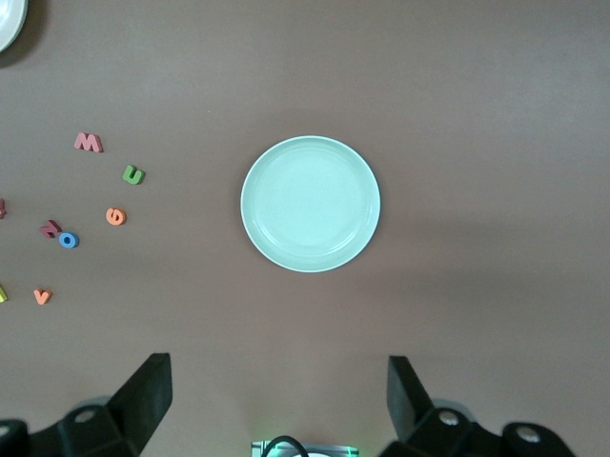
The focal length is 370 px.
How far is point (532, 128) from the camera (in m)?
0.514
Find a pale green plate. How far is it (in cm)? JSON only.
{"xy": [310, 204], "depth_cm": 54.6}
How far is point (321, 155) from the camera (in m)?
0.523
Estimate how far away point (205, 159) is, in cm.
53.6
